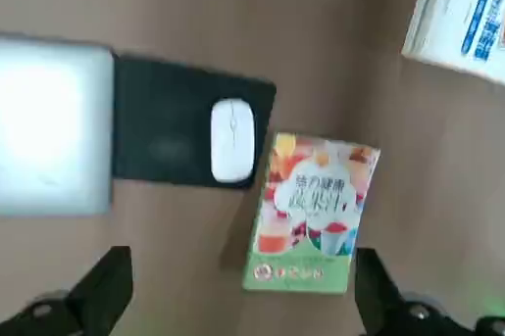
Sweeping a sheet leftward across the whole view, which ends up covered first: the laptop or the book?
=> the book
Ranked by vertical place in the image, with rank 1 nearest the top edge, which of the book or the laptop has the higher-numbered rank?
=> the book
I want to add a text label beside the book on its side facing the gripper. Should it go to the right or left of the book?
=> left
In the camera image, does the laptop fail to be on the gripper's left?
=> no
